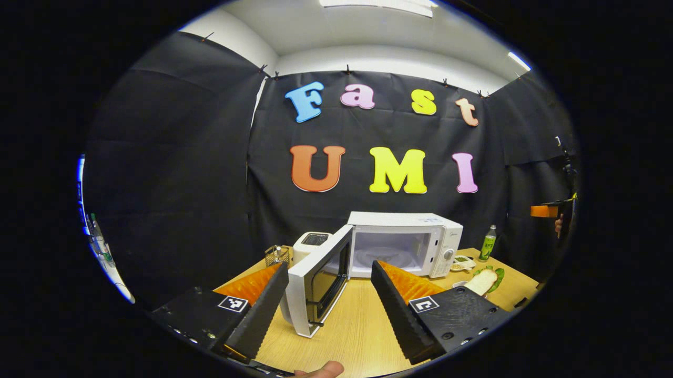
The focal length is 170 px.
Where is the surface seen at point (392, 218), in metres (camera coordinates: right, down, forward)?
(0.222, 0.121, 0.605)

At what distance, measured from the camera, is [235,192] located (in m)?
0.82

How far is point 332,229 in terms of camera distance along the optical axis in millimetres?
874

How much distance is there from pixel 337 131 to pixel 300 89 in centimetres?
45.0

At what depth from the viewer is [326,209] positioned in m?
0.88

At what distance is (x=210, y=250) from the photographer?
2.091ft

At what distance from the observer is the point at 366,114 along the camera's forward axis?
0.87 m

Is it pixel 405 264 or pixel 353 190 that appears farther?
pixel 353 190

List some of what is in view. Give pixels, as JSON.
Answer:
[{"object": "wooden table", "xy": [357, 326]}]

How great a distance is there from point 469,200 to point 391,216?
1.940 feet

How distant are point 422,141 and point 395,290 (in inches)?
37.60

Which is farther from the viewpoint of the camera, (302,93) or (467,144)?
(302,93)

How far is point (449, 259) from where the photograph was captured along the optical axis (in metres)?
0.43

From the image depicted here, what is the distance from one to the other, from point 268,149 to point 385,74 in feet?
3.20

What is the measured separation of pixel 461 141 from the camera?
77.6cm

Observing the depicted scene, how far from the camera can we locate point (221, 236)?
2.349ft

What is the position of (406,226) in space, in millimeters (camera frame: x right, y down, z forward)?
(227, 128, 483)
